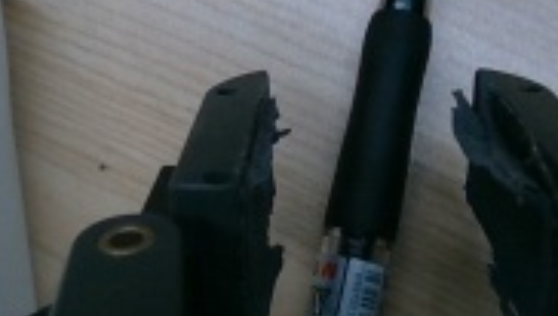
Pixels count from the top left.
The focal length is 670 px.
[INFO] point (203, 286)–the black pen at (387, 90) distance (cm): 5
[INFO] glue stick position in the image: Not in this picture.
